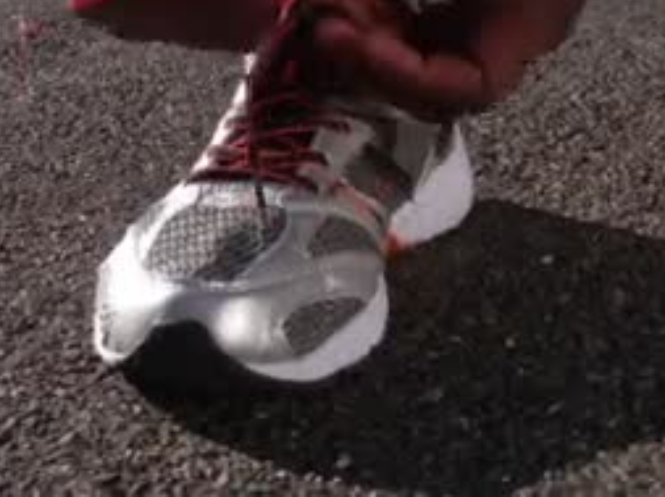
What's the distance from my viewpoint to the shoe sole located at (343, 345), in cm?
101.7
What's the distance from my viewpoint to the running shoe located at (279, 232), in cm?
104.6
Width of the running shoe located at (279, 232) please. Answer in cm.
10.9
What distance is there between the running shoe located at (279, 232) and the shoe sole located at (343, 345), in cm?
5.8
